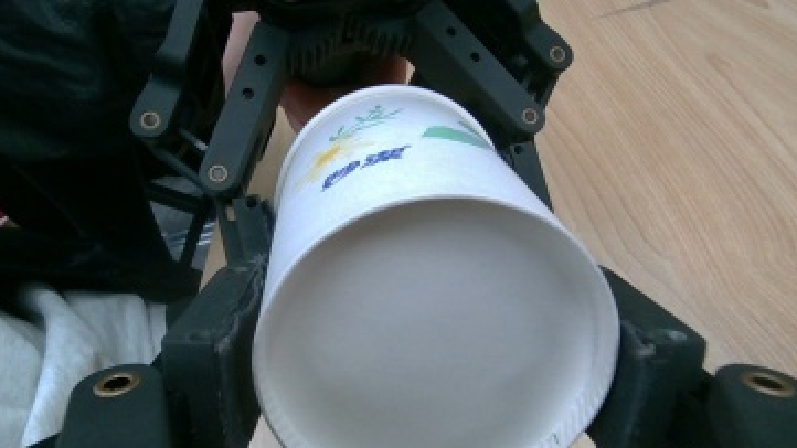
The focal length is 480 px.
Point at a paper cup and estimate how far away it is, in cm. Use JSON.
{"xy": [438, 336], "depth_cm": 7.0}
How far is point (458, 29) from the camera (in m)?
0.139
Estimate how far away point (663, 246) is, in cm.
22.9
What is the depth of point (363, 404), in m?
0.073
